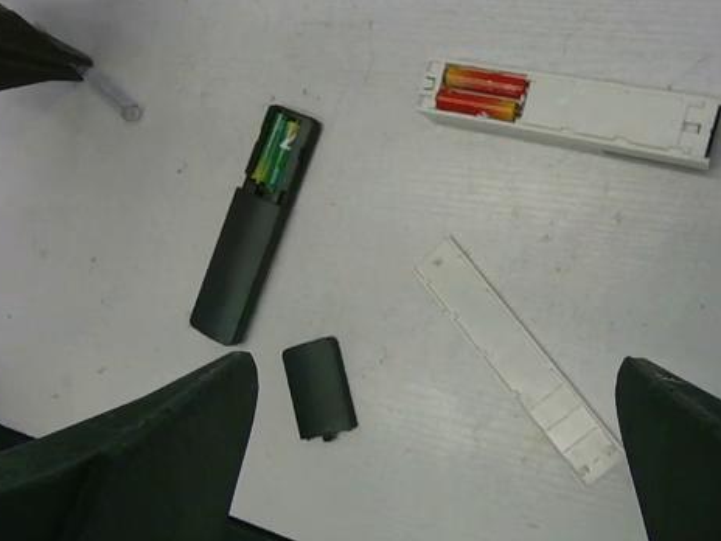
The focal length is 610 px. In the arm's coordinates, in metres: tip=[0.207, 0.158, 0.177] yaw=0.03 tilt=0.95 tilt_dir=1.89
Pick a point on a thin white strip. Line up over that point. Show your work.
Thin white strip: at (454, 282)
Spot straight below the gripper: (567, 336)
Offset right in the picture ≈ -0.061 m
Offset up in the picture ≈ 0.029 m
Picture right, in the arm's axes = (cos(yaw), sin(yaw)) = (cos(0.03), sin(0.03)) = (1.000, 0.030)
Picture up, in the arm's axes = (-sin(yaw), cos(yaw)) = (-0.030, 1.000)
Move = offset right × picture right + offset up × picture up = -0.061 × (1.000, 0.030) + 0.029 × (-0.030, 1.000) = (-0.062, 0.027) m
Goal = tip + move = (0.207, 0.158) + (-0.062, 0.027) = (0.145, 0.185) m
Distance to move = √((-0.062)² + 0.027²) = 0.068 m
Lined up already (within 0.02 m)? 0.068 ≥ 0.02, so no
